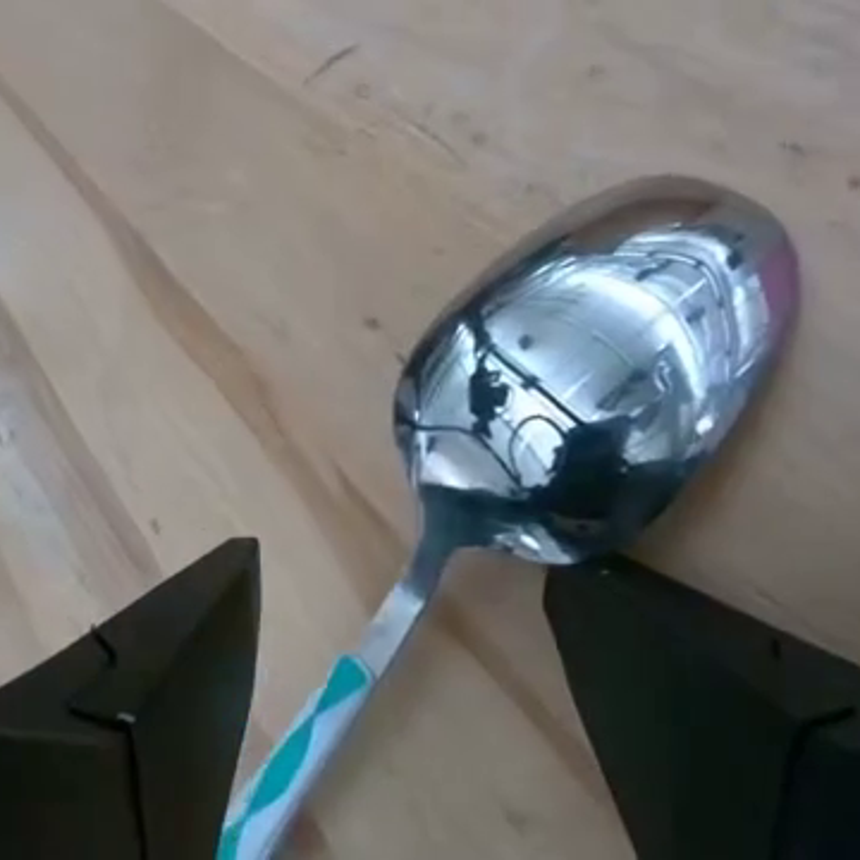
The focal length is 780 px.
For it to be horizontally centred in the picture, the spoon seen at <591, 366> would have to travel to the left.
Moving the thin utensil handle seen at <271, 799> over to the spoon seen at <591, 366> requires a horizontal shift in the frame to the right.
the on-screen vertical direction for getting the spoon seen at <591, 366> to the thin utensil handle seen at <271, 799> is down
